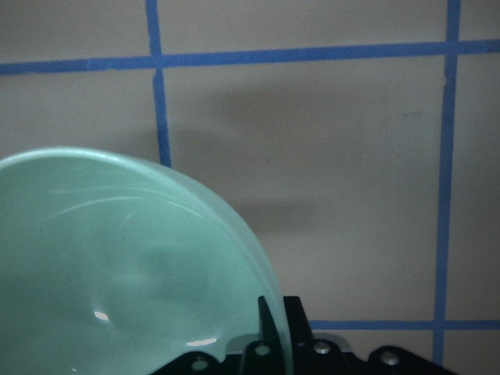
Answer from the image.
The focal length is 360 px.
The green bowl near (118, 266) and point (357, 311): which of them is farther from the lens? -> Point (357, 311) is deeper.
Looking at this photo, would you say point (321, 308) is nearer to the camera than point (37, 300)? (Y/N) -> N
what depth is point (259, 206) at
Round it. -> The camera is 31 cm from point (259, 206).
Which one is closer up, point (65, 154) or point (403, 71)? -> Going with point (65, 154).
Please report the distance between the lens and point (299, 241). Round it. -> It's 31 cm away.
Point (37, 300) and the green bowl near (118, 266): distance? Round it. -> It's about 4 cm.
